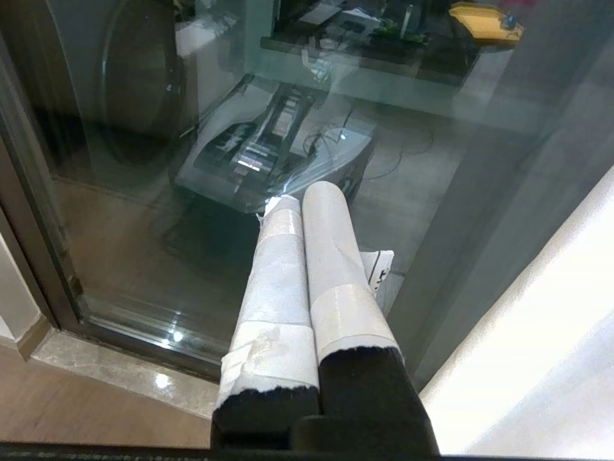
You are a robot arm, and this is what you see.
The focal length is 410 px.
The z-distance from the camera to the spot at pixel x=2, y=403 is 33.7 in.
The z-distance from the camera to the spot at pixel x=203, y=432 is 34.5 in.
The range from the camera to the spot at pixel x=8, y=405 is 33.6 in.
The picture puts the spot at pixel x=90, y=315 at a depth of 37.9 in.
